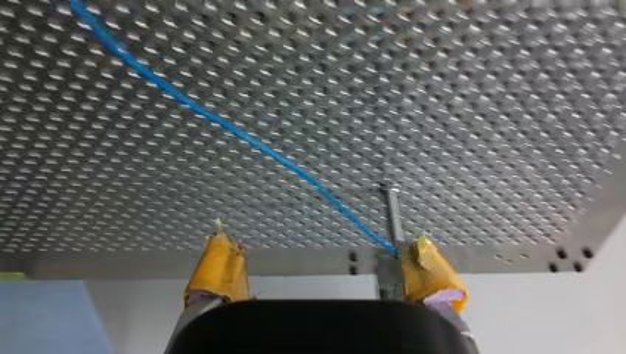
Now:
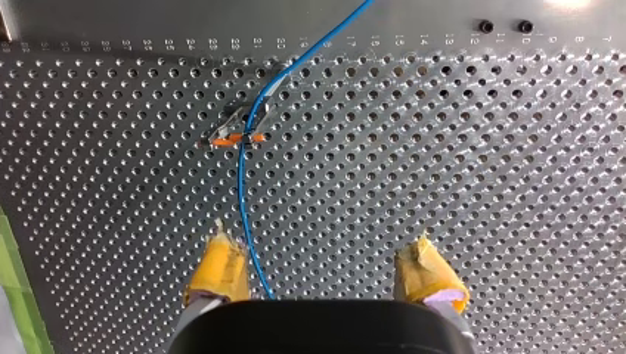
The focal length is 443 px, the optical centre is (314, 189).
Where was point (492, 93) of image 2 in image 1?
out of view
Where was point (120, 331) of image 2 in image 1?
out of view
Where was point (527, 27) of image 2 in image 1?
out of view
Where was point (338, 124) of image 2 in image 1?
out of view
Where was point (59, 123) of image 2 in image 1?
out of view
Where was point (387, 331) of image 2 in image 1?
on the gripper
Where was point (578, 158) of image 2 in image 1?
out of view
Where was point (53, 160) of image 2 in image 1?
out of view
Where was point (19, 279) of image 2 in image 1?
out of view
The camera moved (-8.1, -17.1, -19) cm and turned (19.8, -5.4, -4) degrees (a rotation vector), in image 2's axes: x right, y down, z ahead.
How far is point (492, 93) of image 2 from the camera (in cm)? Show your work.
In image 1: out of view, so can't triangulate
Estimated depth ≈ 38.5 cm
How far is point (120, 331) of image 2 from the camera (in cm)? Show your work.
In image 1: out of view, so can't triangulate
Estimated depth ≈ 57.6 cm
